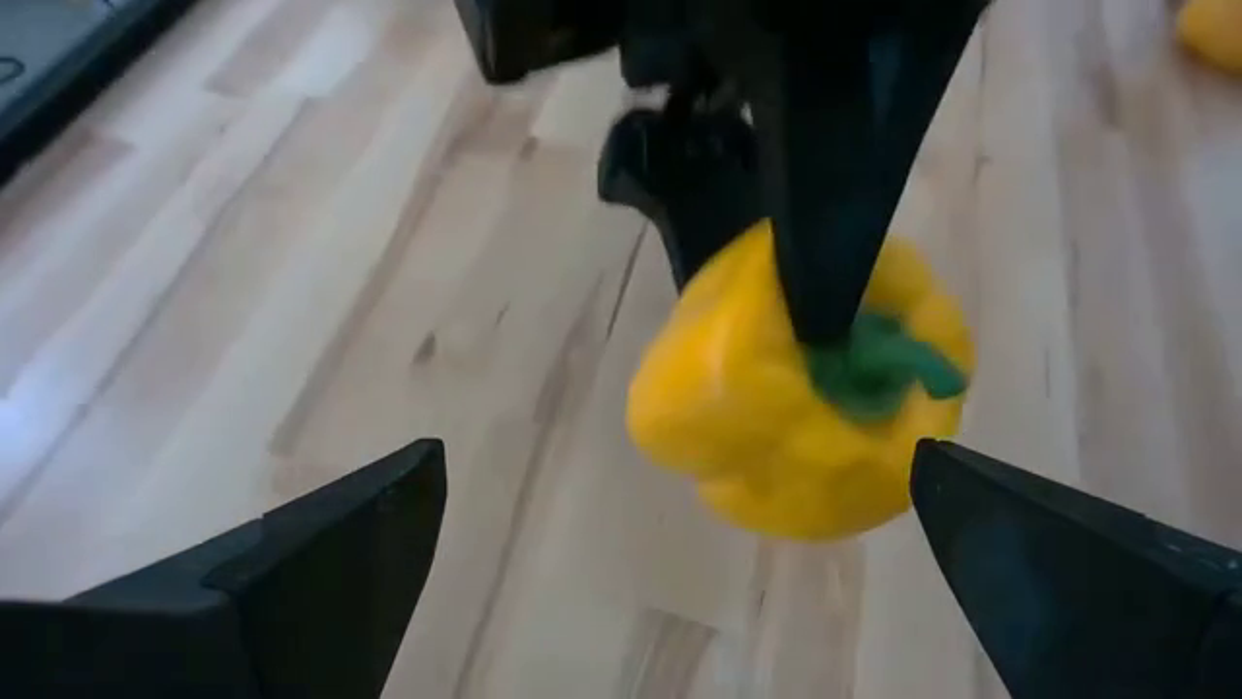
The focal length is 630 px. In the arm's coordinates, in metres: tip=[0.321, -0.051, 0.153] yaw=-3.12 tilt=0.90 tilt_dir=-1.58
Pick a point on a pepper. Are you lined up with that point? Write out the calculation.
Pepper: pixel (796, 404)
Going straight down, the gripper lands at: (637, 621)
Error right in the image ≈ 0.025 m
Error up in the image ≈ 0.018 m
Image right, in the arm's axes = (cos(yaw), sin(yaw)) = (cos(-3.12), sin(-3.12)) = (-1.000, -0.022)
Image up, in the arm's axes = (-sin(yaw), cos(yaw)) = (0.022, -1.000)
Move = error right × image right + error up × image up = 0.025 × (-1.000, -0.022) + 0.018 × (0.022, -1.000) = (-0.025, -0.019) m
New position = tip + move = (0.321, -0.051) + (-0.025, -0.019) = (0.296, -0.070) m
Length of the move = √((-0.025)² + (-0.019)²) = 0.031 m
Lined up (within 0.02 m)? 0.031 ≥ 0.02, so no
